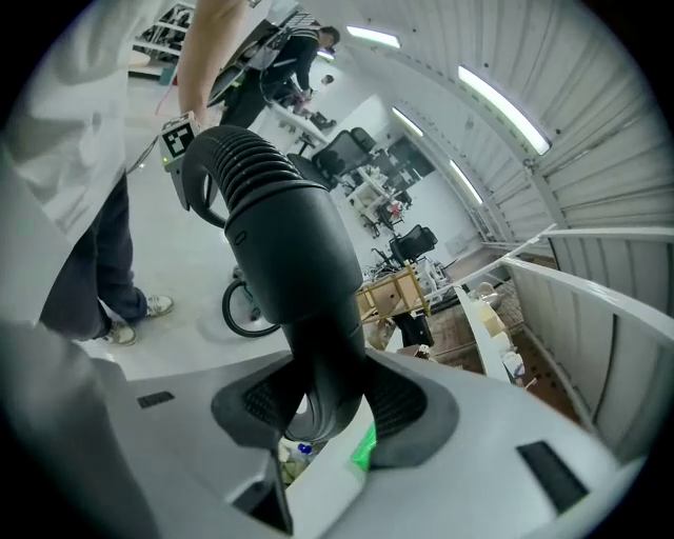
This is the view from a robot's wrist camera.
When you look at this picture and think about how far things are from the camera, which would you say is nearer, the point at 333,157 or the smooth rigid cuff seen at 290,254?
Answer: The smooth rigid cuff seen at 290,254
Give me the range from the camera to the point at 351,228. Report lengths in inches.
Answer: 112.0 inches
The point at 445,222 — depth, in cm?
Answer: 436.8 centimeters
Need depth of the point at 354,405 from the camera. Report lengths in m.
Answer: 0.099 meters
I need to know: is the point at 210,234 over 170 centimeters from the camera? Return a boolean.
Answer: False
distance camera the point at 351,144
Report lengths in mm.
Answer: 1562 millimeters
